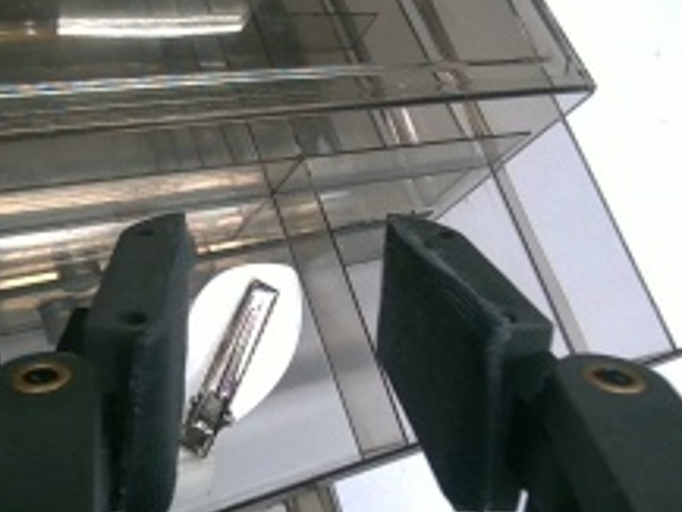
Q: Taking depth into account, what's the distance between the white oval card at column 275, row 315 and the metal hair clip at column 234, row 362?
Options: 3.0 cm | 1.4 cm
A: 1.4 cm
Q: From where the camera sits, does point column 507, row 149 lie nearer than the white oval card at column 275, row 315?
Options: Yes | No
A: No
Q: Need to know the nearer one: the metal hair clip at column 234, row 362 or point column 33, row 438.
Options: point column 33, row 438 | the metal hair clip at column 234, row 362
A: point column 33, row 438
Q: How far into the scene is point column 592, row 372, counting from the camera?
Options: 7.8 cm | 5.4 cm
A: 7.8 cm
